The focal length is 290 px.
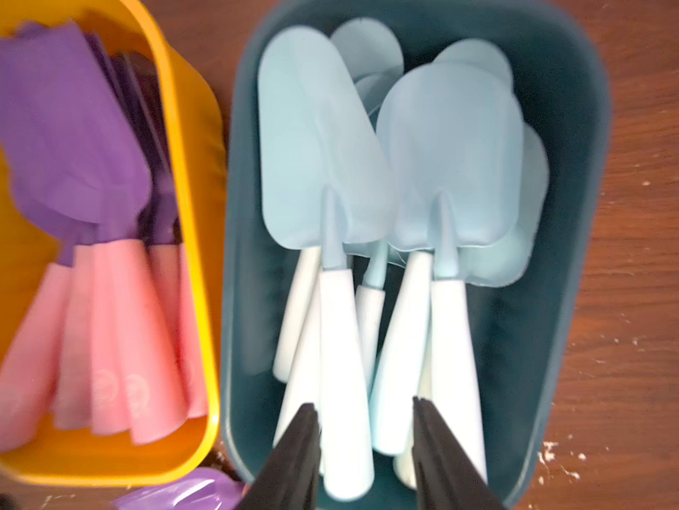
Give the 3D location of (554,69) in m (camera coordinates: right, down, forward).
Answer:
(0.104, -0.083, 0.135)

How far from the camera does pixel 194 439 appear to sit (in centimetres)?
16.7

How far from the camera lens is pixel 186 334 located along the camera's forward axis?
0.187 m

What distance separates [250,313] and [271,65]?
0.115m

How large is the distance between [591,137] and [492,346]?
0.123m

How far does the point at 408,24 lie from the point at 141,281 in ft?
0.659

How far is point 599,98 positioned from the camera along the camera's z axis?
0.119 m

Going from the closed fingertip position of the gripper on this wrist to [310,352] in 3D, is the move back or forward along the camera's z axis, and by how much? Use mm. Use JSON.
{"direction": "forward", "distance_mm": 72}

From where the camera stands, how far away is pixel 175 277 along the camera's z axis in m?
0.194

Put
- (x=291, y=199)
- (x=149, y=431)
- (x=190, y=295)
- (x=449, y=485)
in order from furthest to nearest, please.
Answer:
(x=190, y=295)
(x=149, y=431)
(x=291, y=199)
(x=449, y=485)

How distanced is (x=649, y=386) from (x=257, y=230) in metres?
0.282

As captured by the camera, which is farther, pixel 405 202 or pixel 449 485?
pixel 405 202

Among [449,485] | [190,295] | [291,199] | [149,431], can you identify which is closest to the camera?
[449,485]

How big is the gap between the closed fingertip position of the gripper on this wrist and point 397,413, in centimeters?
6.8

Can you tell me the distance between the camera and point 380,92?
0.513ft

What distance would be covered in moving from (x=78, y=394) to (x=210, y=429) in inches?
3.67

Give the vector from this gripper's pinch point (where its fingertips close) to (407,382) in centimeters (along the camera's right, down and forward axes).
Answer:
(2.9, 1.2, 5.8)

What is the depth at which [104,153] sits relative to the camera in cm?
16.3

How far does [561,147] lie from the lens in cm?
14.0

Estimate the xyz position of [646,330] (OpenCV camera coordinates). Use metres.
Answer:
(0.211, 0.048, 0.190)

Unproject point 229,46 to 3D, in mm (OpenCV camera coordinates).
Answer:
(-78, -138, 206)

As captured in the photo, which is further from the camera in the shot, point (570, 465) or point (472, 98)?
point (570, 465)

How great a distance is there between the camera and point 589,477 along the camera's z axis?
0.203 meters

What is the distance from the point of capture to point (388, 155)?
147 millimetres

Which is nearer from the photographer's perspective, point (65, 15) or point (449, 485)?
point (449, 485)

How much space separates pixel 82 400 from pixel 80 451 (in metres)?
0.033

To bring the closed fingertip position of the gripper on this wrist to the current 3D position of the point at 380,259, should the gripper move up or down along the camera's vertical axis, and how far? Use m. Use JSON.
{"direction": "up", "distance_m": 0.049}
